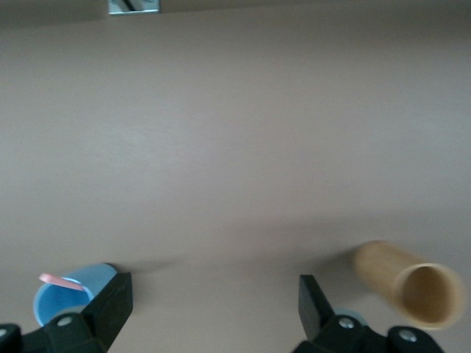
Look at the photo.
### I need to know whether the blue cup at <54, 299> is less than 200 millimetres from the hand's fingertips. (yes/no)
No.

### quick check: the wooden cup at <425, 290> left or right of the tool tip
Right.

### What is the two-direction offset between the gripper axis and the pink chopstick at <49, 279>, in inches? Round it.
Left by 9 inches, then down by 4 inches.

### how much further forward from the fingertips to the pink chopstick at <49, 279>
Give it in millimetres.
188 millimetres.

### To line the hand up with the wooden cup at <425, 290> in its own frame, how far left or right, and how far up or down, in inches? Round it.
Right by 11 inches, then down by 5 inches.

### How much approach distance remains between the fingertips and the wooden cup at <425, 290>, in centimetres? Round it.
22 centimetres.

